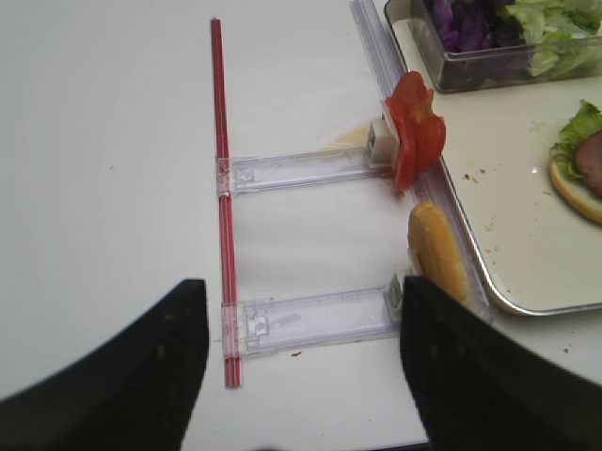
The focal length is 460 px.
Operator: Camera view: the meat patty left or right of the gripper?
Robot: right
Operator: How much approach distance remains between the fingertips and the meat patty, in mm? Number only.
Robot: 254
